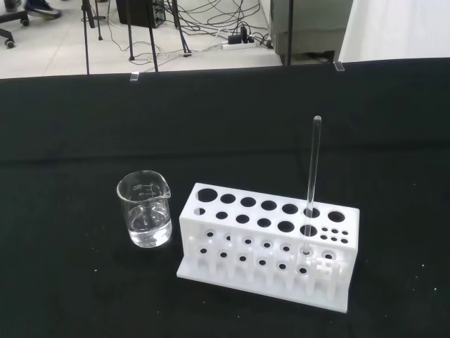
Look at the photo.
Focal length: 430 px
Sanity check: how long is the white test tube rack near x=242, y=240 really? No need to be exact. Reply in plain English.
At full length, the white test tube rack near x=242, y=240 measures close to 225 millimetres.

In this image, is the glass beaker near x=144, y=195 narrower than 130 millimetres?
Yep

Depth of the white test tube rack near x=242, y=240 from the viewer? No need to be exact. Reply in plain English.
In camera coordinates, the white test tube rack near x=242, y=240 has a depth of 560 millimetres.

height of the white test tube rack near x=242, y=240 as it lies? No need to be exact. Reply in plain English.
The white test tube rack near x=242, y=240 rises 91 millimetres from the tabletop.

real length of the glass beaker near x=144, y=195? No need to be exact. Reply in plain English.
The maximum extent of the glass beaker near x=144, y=195 is roughly 114 millimetres.

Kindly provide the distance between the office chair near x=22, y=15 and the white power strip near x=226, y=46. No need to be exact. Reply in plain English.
The Euclidean distance from the office chair near x=22, y=15 to the white power strip near x=226, y=46 measures 1552 millimetres.

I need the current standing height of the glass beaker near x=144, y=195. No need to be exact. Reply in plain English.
The glass beaker near x=144, y=195 rises 100 millimetres from the tabletop.

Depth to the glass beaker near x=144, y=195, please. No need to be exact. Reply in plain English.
The scene depth at the glass beaker near x=144, y=195 is 645 millimetres.

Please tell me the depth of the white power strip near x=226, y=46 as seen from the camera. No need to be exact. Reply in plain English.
The camera sees the white power strip near x=226, y=46 at a depth of 2799 millimetres.

